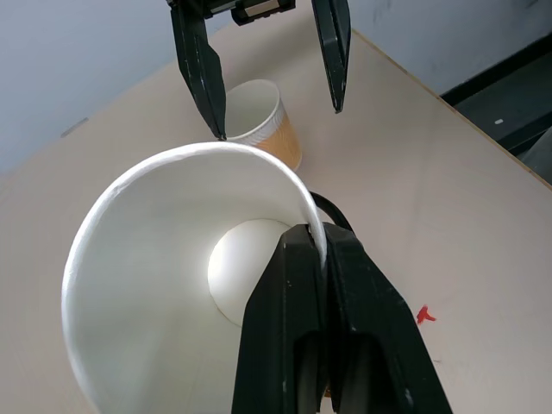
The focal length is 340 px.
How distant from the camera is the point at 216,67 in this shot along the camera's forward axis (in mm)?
178

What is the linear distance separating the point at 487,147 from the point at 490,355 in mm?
168

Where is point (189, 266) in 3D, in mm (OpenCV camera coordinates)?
(-36, 24, 139)

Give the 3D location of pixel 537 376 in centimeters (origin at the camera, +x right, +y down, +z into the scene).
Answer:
(15.8, 10.2, 20.1)

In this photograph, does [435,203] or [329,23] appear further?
[435,203]

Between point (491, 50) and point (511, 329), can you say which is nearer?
point (511, 329)

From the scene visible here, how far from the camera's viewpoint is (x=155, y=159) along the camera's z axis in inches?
3.10

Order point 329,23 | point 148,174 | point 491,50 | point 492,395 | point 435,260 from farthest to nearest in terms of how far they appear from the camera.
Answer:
point 491,50
point 435,260
point 492,395
point 329,23
point 148,174

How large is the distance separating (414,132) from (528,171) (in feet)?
0.321

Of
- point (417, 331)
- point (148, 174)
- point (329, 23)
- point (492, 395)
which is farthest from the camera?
point (492, 395)

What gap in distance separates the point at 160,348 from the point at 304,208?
6.4 centimetres

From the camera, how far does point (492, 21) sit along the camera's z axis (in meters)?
0.900

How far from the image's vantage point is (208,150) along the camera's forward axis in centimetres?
7.8

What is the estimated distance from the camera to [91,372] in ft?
0.254

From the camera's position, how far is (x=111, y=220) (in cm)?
8.4

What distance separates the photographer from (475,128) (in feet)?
0.975

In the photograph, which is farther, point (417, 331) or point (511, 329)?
point (511, 329)

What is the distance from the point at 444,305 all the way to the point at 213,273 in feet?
0.581

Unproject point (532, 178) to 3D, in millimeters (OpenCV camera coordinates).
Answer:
(199, -23, 258)

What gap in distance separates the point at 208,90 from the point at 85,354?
0.124m

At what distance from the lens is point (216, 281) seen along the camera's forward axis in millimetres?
151

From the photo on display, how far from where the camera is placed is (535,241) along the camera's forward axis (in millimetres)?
237
